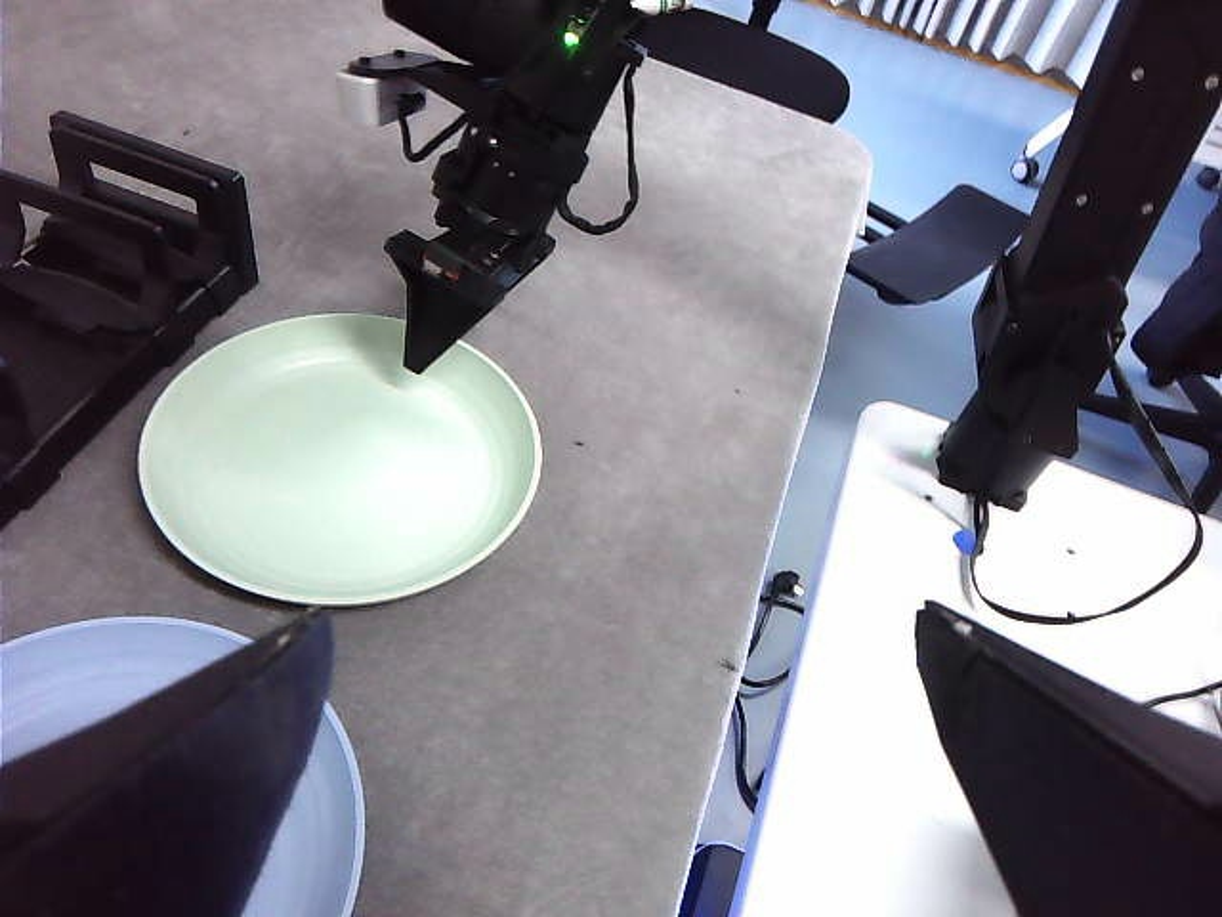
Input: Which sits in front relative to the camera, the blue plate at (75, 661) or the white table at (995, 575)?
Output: The blue plate
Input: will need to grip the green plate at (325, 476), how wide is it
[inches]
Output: ~8.0 inches
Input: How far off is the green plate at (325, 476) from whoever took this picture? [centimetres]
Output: ~47.3 centimetres
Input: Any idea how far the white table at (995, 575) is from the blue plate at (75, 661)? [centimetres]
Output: ~47.8 centimetres
